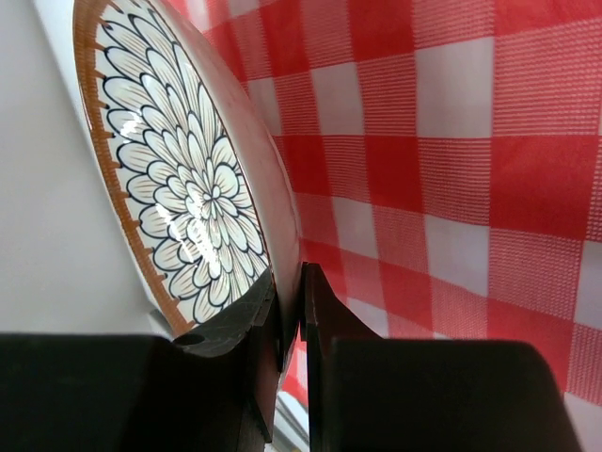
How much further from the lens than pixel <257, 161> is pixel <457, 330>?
Pixel <457, 330> sits 6.3 centimetres further back.
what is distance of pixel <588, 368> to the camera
About 12.9 centimetres.
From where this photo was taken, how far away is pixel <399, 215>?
About 16.6 centimetres from the camera.
